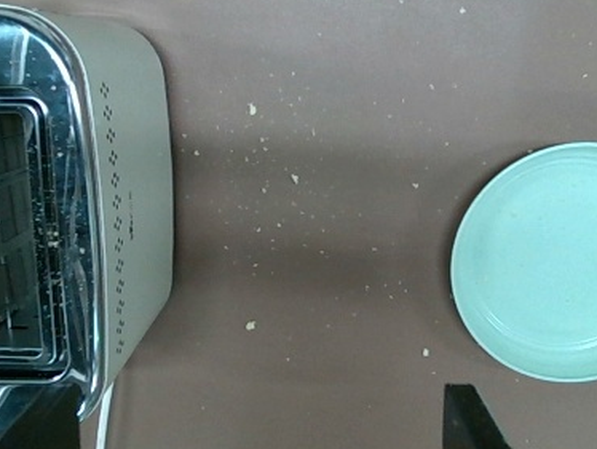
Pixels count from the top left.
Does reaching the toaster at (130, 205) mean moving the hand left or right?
left
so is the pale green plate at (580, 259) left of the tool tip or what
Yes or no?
no
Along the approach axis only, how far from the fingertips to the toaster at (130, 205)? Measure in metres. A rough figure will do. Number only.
0.23
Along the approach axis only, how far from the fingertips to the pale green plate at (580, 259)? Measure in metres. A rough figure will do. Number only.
0.34
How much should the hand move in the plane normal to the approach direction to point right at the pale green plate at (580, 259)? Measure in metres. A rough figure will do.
right: 0.24 and down: 0.05
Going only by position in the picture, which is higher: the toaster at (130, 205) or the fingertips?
the toaster at (130, 205)
